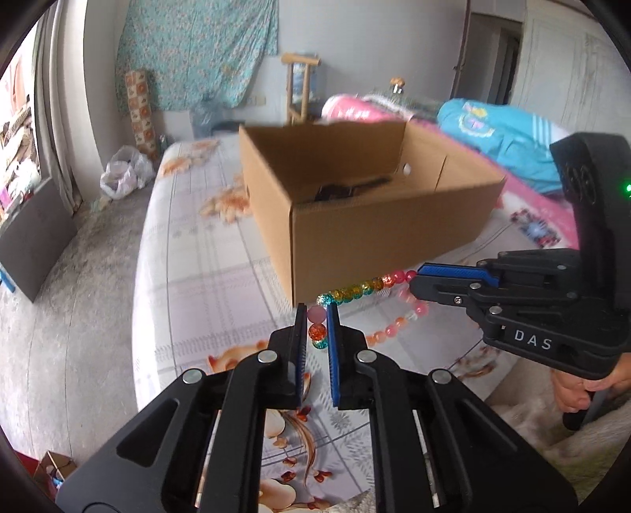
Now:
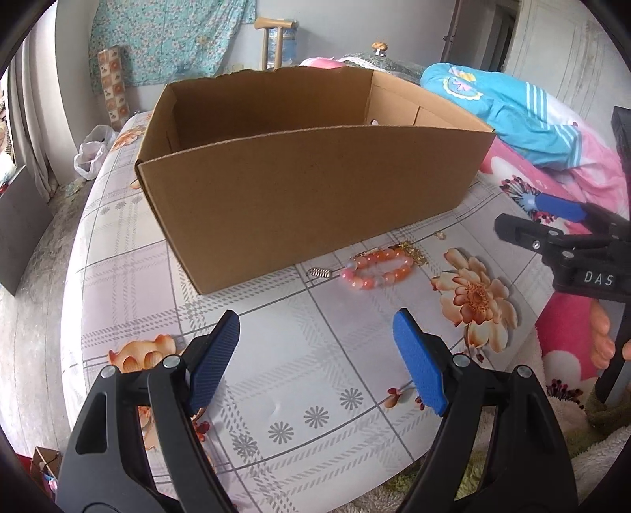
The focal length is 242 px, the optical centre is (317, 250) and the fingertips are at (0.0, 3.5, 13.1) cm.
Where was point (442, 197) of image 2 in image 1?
[464, 234]
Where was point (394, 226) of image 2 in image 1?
[430, 256]
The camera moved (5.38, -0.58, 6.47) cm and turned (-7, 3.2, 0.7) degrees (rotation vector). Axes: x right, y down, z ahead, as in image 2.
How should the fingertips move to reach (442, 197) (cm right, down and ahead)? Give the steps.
Same point in image 1: (464, 234)
Lens distortion: too large to triangulate
Estimated depth ≈ 22.6 cm
Right of the camera ≈ 13.1 cm
Down from the camera ≈ -5.5 cm
Offset = (right, down, depth) − fingertips = (13.1, -5.5, 22.6) − (0.0, 3.5, 13.1) = (13.1, -9.0, 9.5) cm
If I closed now, would that point be between the fingertips? no
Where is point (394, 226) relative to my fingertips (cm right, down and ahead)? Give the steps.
Same point in image 1: (430, 256)
Lens distortion: too large to triangulate
Estimated depth ≈ 22.4 cm
Right of the camera ≈ 7.4 cm
Down from the camera ≈ -2.4 cm
Offset = (right, down, depth) − fingertips = (7.4, -2.4, 22.4) − (0.0, 3.5, 13.1) = (7.4, -5.9, 9.3) cm
If I closed now, would that point be between the fingertips? no
